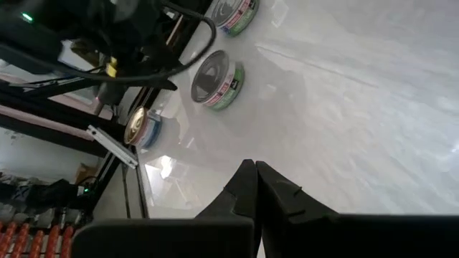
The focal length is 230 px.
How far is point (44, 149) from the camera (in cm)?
237.7
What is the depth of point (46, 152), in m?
2.393
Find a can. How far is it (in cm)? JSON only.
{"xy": [219, 77], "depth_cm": 32.6}
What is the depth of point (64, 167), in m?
2.506
